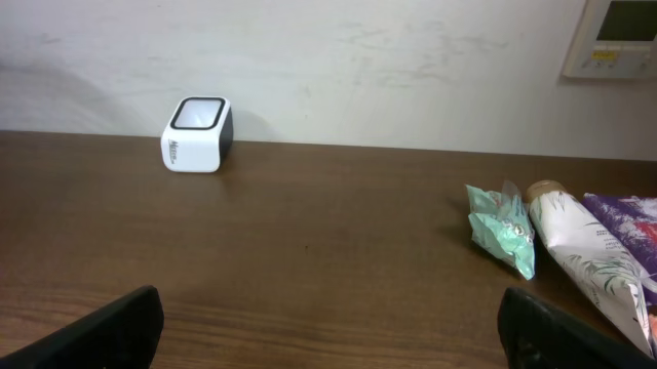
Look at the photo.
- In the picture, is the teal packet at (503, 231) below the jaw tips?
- No.
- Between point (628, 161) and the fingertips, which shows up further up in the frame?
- Point (628, 161).
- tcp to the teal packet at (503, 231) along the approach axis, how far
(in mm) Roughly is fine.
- 218 millimetres.
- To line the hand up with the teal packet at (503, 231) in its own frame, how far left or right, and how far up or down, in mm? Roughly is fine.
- 181 millimetres right, 114 millimetres down.
